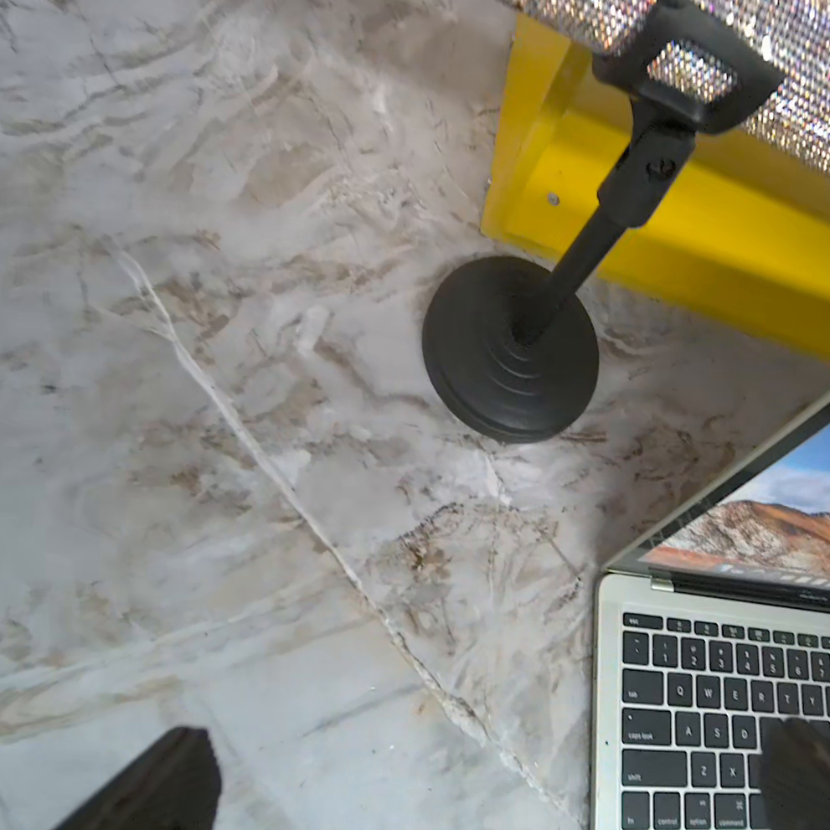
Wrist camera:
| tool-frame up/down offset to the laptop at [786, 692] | 19.8 cm down |
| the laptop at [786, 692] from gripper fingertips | 32.0 cm |
